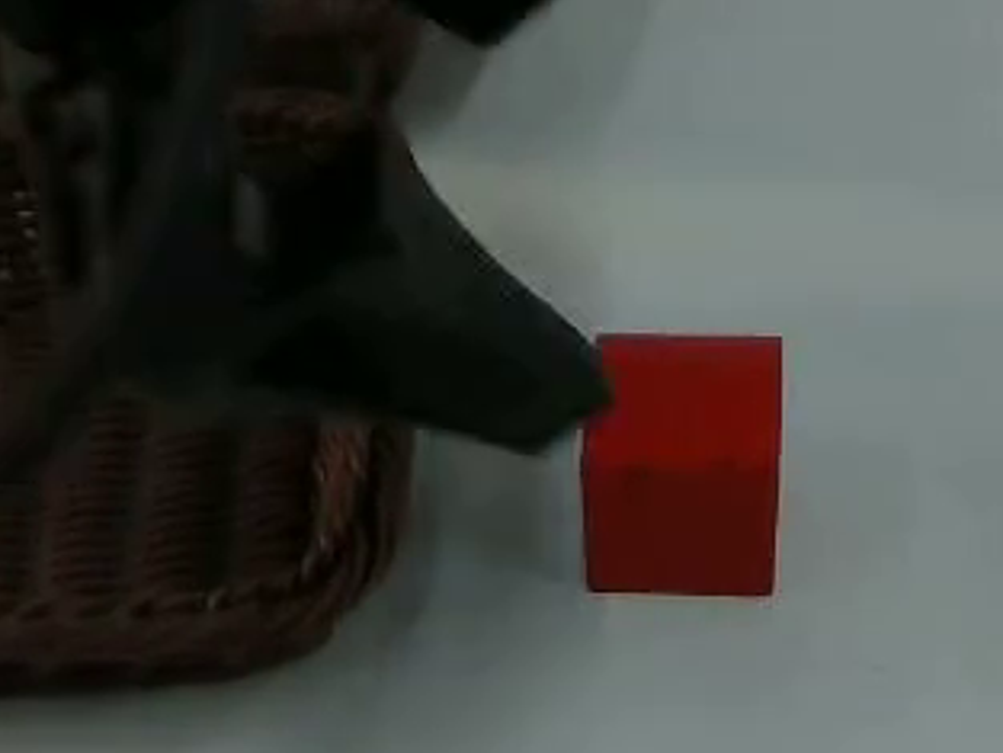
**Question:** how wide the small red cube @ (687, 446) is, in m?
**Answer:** Roughly 0.046 m.

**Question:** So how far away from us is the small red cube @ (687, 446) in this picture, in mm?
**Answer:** Around 472 mm.

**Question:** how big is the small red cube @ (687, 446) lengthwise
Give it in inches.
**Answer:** Maybe 2.6 in.

